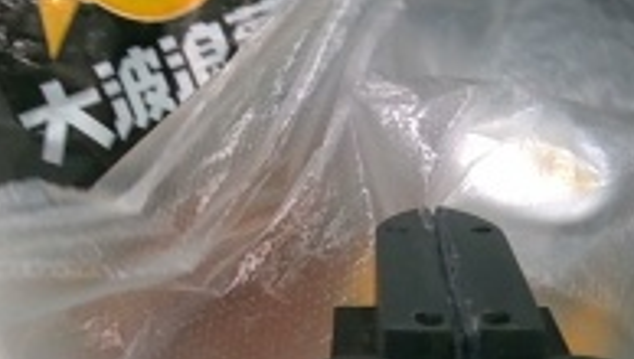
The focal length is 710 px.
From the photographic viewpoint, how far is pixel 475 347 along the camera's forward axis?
0.264ft

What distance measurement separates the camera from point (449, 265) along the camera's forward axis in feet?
0.328

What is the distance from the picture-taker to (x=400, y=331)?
0.268ft

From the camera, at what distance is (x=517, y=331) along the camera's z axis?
0.080m

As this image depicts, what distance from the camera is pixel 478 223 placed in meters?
0.122

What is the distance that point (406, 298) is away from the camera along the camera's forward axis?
0.292 feet

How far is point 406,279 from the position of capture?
0.094m
